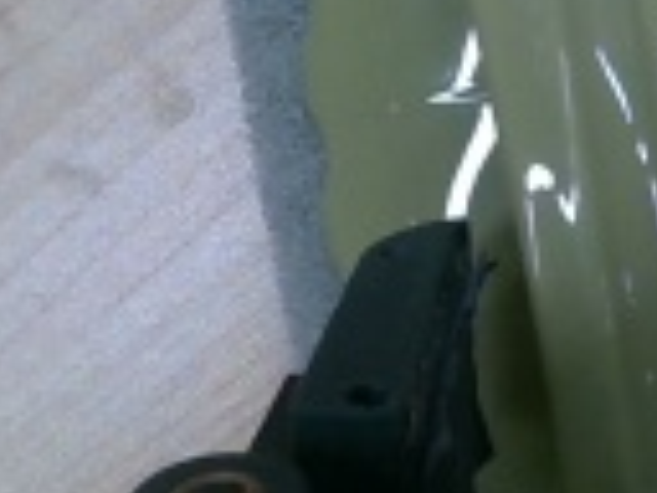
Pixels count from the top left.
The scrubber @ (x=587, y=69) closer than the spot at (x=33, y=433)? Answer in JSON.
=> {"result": true}
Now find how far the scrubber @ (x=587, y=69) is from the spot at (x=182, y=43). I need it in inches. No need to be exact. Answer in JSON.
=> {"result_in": 3}
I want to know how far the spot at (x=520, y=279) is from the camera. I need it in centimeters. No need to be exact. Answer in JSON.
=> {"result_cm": 10}
